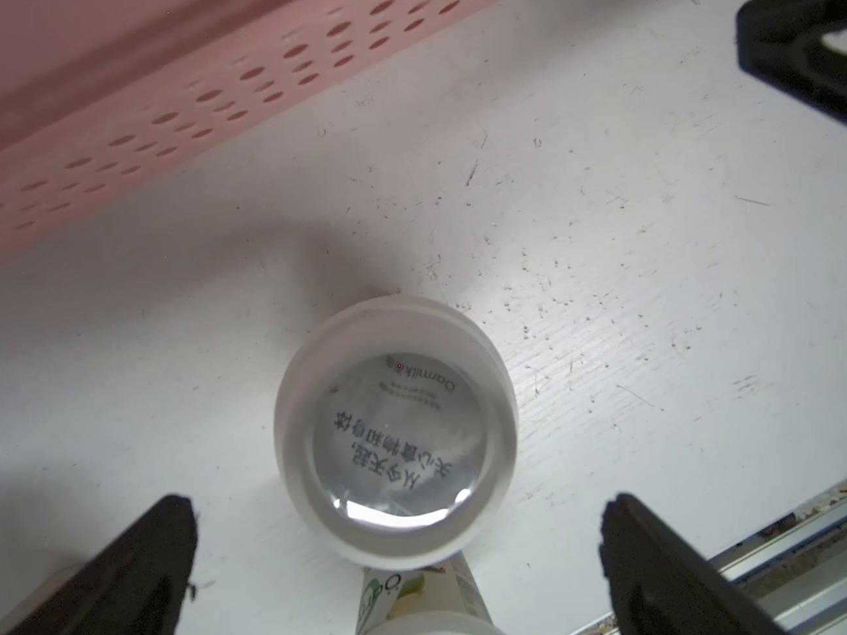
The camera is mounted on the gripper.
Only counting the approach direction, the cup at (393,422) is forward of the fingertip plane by twenty-five millimetres.
